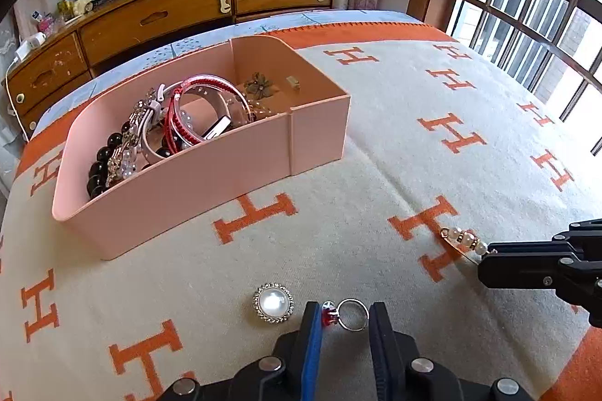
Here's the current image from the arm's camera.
Prompt: Grasp planning: width of the pearl brooch in inches?
Response: ~0.7 in.

Prompt: Quick one: depth of the pearl brooch in inches?
Response: ~5.0 in.

Prompt: Say how far the pink box @ (195, 191) is from the blanket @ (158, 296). Report lengths in inches.
Response: ~2.3 in.

Prompt: How far away does the blanket sit from the point where this was shot in inches?
Response: ~4.9 in.

